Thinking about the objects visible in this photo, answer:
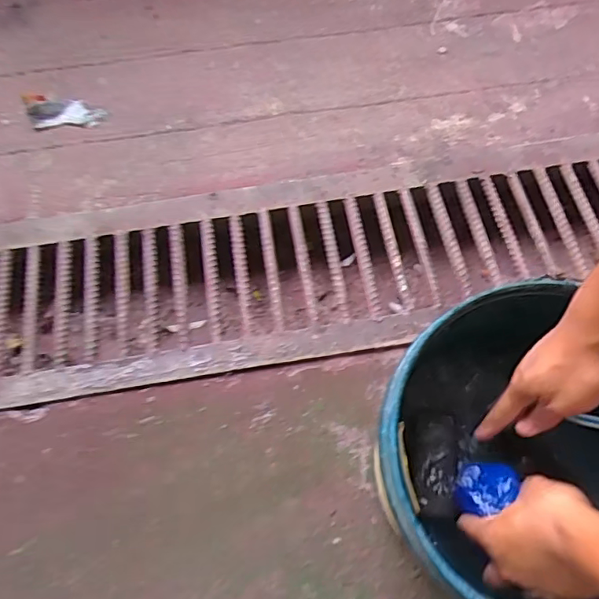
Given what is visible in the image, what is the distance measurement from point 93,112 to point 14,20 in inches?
15.05

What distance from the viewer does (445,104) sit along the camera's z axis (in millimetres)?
1010

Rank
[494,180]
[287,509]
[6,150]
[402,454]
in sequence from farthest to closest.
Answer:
[6,150] > [494,180] > [287,509] > [402,454]

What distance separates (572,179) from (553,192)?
3.7 centimetres

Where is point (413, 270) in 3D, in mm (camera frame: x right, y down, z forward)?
(211, -55, 1003)

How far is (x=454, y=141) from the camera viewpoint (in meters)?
0.979

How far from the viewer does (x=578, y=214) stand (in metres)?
0.987

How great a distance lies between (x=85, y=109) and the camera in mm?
1064

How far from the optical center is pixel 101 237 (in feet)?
3.085

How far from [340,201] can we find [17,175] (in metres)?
0.601

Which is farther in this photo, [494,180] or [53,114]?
[53,114]

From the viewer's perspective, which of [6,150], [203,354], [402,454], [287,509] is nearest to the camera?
[402,454]

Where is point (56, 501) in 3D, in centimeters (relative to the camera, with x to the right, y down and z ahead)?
(-33.5, 28.0, 74.8)

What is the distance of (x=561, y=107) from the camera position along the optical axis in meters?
1.006

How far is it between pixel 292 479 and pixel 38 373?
0.423 metres

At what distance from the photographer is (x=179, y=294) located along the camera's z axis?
100.2cm

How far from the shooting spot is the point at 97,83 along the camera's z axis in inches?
42.98

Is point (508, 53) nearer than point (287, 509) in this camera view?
No

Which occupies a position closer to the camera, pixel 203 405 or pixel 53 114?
pixel 203 405

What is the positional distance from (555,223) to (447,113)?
28.3 cm

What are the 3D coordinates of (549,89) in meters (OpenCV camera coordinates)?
(0.469, -0.395, 1.017)

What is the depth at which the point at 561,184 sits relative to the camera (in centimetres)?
95.5

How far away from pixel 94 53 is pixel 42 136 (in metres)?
0.237
